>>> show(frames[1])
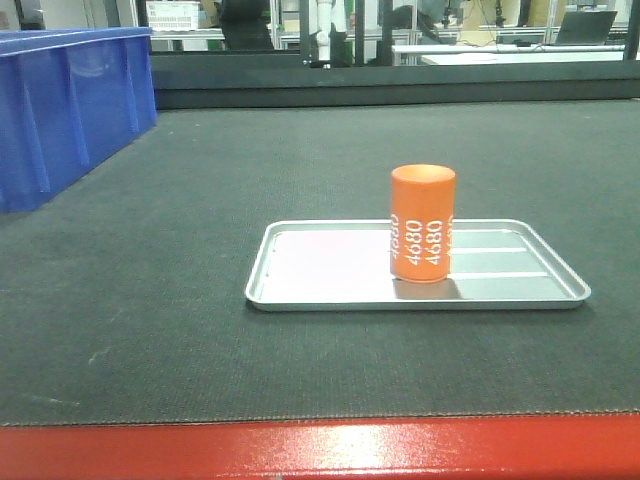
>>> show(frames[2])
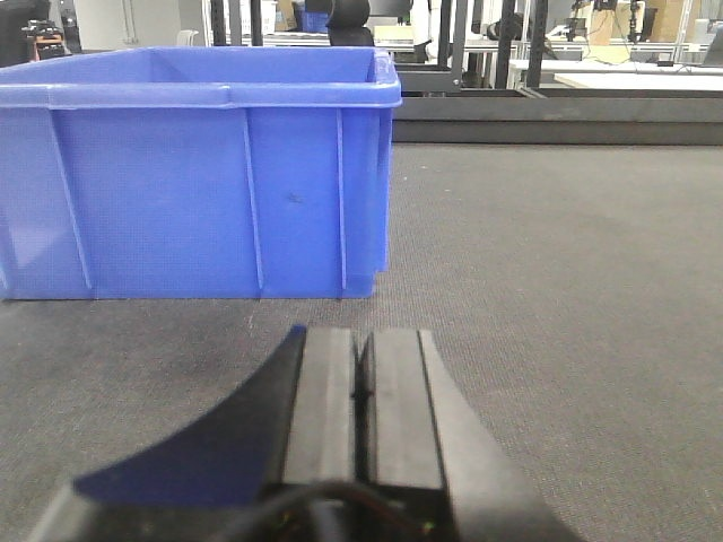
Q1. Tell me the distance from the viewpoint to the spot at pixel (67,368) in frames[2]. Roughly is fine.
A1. Somewhere near 14 inches.

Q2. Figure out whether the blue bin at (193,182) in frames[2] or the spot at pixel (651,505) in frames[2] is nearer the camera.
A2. The spot at pixel (651,505) in frames[2], by the look of it.

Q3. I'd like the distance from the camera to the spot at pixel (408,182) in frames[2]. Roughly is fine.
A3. It's about 30 inches away.

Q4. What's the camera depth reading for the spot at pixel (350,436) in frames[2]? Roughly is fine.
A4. Maybe 3 inches.

